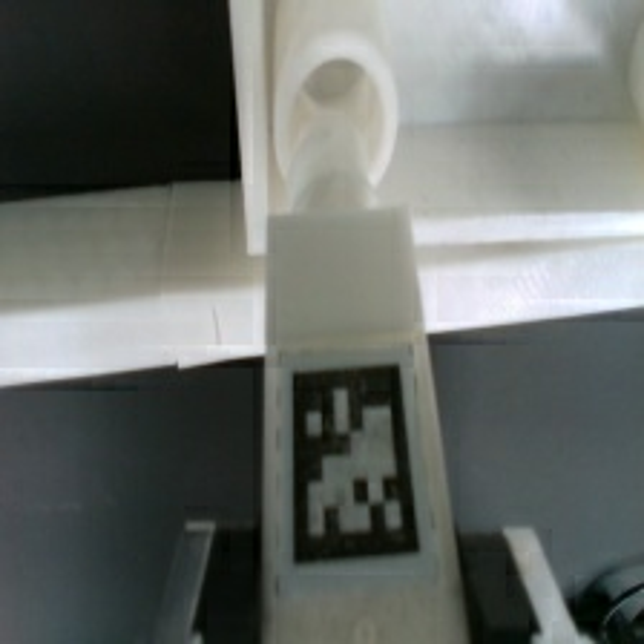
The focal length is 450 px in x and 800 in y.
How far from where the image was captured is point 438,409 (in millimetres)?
247

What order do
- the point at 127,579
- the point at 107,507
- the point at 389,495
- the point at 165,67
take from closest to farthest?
the point at 389,495, the point at 165,67, the point at 107,507, the point at 127,579

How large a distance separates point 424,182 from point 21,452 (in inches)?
8.43

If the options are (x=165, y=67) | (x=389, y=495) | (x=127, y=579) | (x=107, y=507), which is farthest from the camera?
(x=127, y=579)

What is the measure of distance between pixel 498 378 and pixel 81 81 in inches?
7.90

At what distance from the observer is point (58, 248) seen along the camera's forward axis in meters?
0.151

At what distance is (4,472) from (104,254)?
0.469ft

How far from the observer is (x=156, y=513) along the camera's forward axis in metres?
0.270

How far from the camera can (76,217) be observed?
0.157 m

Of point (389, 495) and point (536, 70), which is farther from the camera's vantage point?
point (536, 70)

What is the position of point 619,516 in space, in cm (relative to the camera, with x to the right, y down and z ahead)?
(21.1, 8.1, 32.8)

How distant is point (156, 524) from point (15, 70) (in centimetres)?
17.8

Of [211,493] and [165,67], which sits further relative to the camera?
[211,493]

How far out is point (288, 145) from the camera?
0.397 feet

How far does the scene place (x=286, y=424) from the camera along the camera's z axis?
7.9 cm

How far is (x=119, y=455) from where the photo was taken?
0.241m

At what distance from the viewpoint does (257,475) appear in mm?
261

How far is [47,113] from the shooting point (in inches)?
5.79

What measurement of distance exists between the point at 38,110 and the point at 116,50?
0.030 m

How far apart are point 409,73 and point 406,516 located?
0.102m

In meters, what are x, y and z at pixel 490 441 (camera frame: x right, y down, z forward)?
(0.096, 0.041, 0.266)

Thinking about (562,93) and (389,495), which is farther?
(562,93)

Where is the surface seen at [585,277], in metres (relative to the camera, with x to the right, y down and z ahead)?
(0.089, -0.008, 0.157)
